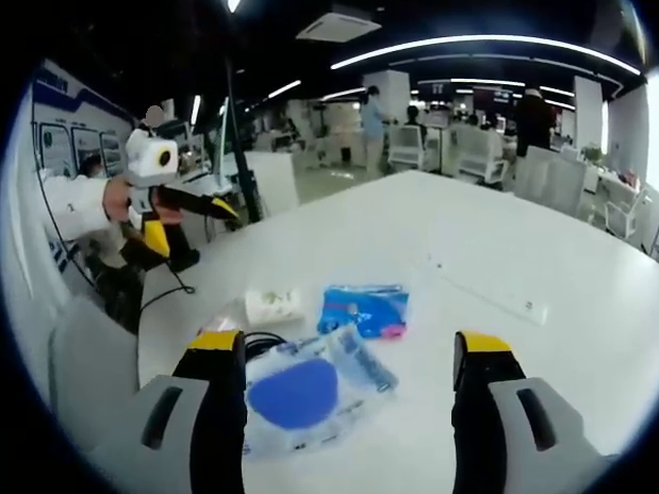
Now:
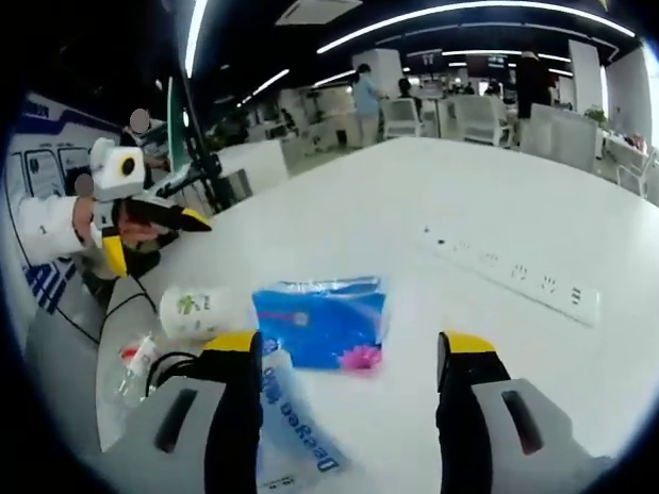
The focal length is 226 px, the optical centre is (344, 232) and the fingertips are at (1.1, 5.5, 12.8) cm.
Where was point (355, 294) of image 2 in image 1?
[389, 293]
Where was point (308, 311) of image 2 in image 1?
[357, 303]
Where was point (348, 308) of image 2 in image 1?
[385, 302]
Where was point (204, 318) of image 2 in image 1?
[285, 308]
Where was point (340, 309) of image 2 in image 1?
[379, 303]
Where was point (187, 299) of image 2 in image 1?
[271, 293]
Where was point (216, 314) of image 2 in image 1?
[294, 305]
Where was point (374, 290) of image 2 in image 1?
[400, 291]
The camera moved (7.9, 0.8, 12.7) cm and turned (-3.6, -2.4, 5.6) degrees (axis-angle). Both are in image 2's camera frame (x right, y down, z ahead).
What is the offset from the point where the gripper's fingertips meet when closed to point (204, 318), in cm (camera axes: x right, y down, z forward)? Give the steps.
Same point in image 1: (285, 308)
Lens distortion: too large to triangulate
Estimated depth ≈ 18.3 cm
Right of the camera ≈ -14.0 cm
Down from the camera ≈ 8.7 cm
Offset = (right, down, depth) - fingertips = (-14.0, 8.7, 18.3) - (1.1, 5.5, 12.8) = (-15.1, 3.2, 5.5) cm
Is that point where the fingertips would close? no
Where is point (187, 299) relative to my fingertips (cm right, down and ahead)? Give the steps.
Same point in image 1: (271, 293)
Lens distortion: too large to triangulate
Estimated depth ≈ 18.8 cm
Right of the camera ≈ -16.5 cm
Down from the camera ≈ 7.1 cm
Offset = (right, down, depth) - fingertips = (-16.5, 7.1, 18.8) - (1.1, 5.5, 12.8) = (-17.6, 1.6, 6.0) cm
Is that point where the fingertips would close? no
